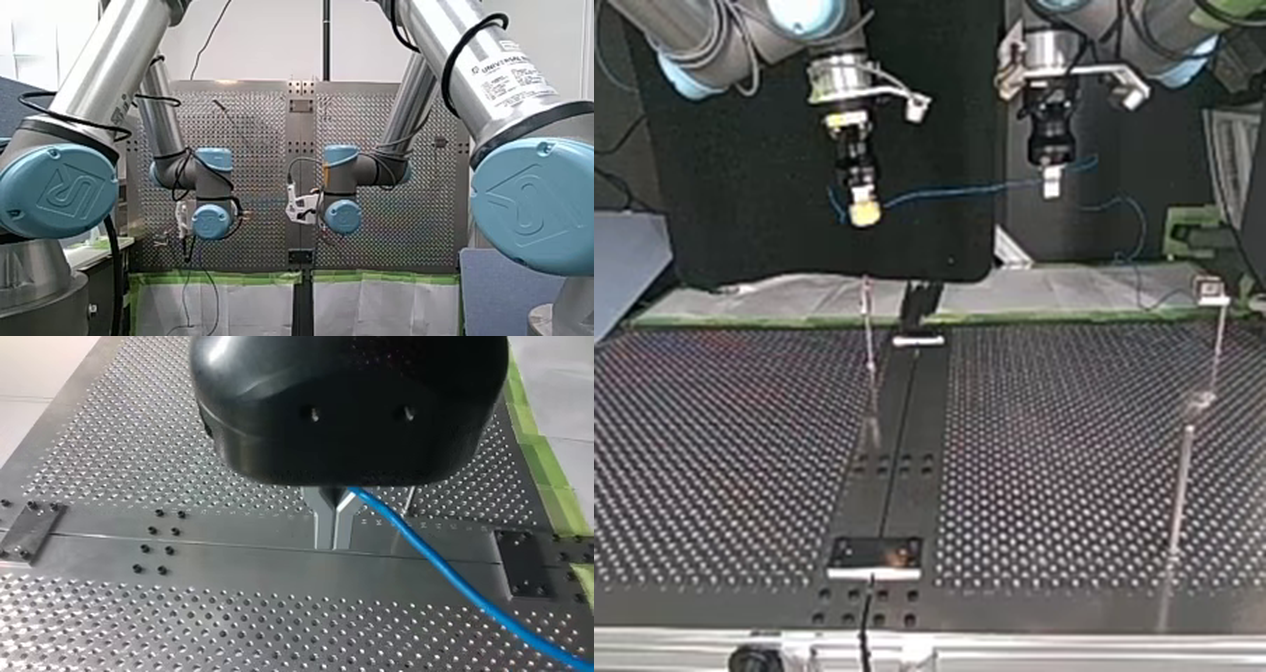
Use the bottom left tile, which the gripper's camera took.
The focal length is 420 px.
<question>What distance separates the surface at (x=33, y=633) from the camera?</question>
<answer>46.1 cm</answer>
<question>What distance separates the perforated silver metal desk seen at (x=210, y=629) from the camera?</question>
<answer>46.8 cm</answer>
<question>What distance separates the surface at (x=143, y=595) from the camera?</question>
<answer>49.7 cm</answer>
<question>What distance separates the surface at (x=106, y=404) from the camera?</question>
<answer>73.5 cm</answer>
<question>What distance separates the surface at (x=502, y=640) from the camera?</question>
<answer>46.9 cm</answer>
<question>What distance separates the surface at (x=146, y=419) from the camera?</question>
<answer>70.8 cm</answer>
